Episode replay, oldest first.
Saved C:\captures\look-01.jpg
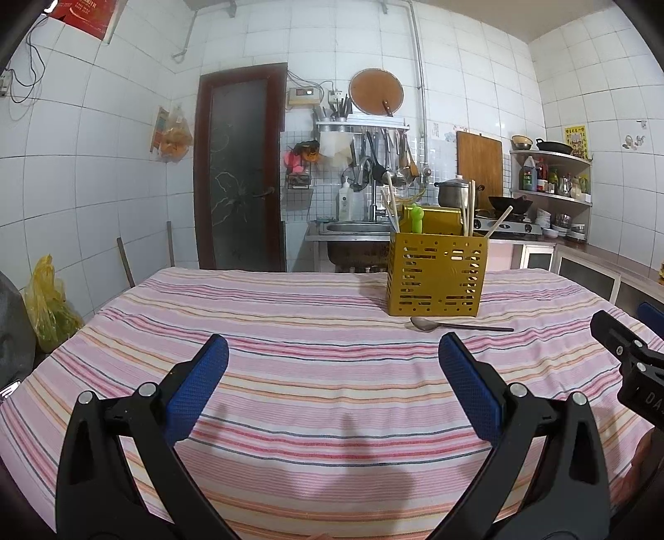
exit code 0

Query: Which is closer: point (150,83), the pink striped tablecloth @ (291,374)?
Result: the pink striped tablecloth @ (291,374)
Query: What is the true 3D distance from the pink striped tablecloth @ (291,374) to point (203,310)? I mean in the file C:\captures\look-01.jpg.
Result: 21.0 cm
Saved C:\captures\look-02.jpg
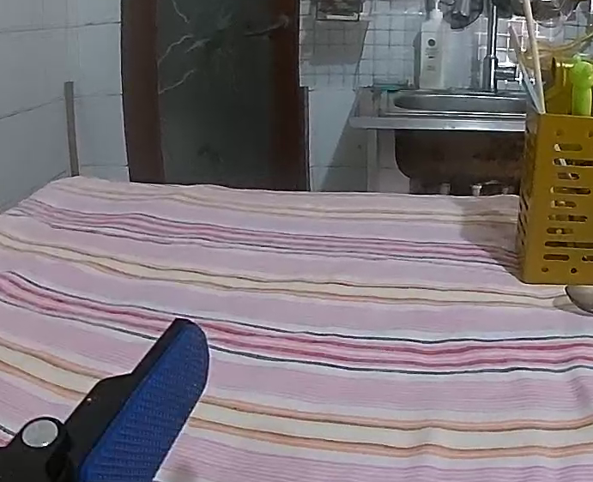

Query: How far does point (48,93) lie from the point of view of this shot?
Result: 165.7 cm
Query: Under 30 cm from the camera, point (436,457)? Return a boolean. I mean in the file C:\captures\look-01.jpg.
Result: true
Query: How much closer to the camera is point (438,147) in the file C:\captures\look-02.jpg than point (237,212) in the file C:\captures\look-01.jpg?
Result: 49.3 cm
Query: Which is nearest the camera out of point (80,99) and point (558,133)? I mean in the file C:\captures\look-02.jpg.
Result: point (558,133)
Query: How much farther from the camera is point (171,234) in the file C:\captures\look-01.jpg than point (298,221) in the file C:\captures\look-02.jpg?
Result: 112.5 cm
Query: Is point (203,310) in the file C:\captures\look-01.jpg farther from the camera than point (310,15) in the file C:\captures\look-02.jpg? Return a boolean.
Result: false
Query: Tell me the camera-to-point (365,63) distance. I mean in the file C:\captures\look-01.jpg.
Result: 136.9 cm
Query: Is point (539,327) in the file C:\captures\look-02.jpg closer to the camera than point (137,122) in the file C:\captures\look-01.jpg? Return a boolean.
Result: true
